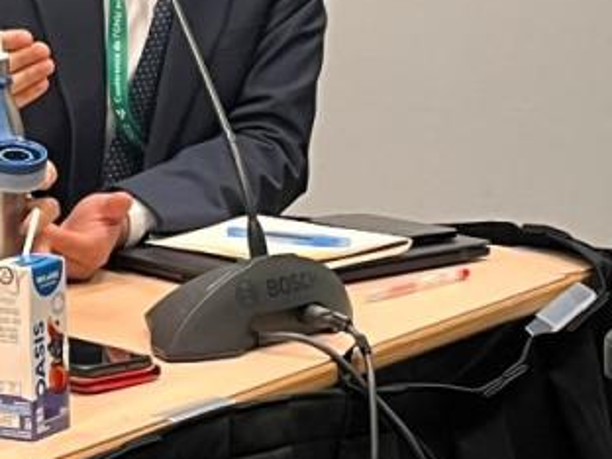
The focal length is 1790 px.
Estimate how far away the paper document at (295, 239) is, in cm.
189.6
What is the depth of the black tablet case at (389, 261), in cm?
188.7
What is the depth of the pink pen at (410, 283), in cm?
182.7
